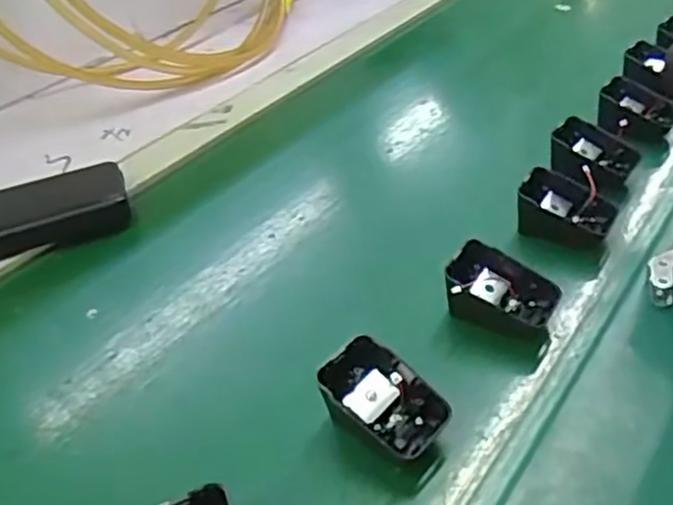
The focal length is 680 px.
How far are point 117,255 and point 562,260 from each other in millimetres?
376

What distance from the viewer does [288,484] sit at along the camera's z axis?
37.8cm

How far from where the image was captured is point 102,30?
0.69 meters

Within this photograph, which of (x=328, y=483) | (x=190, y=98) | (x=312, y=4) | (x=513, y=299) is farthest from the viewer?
(x=312, y=4)

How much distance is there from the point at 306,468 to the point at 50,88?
60.2cm

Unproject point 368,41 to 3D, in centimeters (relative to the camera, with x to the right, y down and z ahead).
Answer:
(4.0, -26.1, 82.2)

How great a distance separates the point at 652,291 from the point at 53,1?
23.80 inches

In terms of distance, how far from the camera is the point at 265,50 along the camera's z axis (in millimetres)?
803

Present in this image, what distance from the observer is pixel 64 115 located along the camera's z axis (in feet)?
2.46

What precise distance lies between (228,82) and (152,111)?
0.09 metres

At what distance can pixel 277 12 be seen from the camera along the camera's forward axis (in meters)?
0.91

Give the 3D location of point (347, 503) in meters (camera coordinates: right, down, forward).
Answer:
(0.006, 0.128, 0.361)

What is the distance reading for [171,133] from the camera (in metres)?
0.69

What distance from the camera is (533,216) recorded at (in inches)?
19.27

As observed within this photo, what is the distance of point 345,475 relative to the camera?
373 millimetres

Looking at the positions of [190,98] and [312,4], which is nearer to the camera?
[190,98]

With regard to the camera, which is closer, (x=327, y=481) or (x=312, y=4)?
(x=327, y=481)

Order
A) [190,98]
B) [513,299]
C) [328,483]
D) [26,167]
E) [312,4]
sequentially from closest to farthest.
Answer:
[328,483] < [513,299] < [26,167] < [190,98] < [312,4]

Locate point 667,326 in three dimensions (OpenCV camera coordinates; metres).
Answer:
(0.202, 0.045, 0.409)

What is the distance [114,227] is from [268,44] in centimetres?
35.2

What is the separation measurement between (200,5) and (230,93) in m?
0.33

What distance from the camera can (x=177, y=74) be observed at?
2.449 ft
